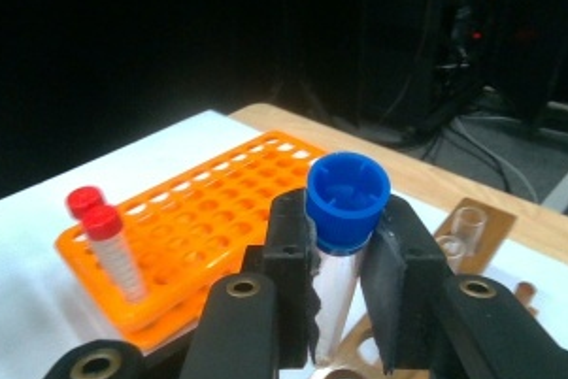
- Edge to edge, how wide is the red cap @ (102, 227)? Use centimeters. Number only.
= 1.9
- how far away is the blue-capped tube @ (348, 180) from the red cap @ (102, 227)
Use centimeters. Number only.
= 18.8
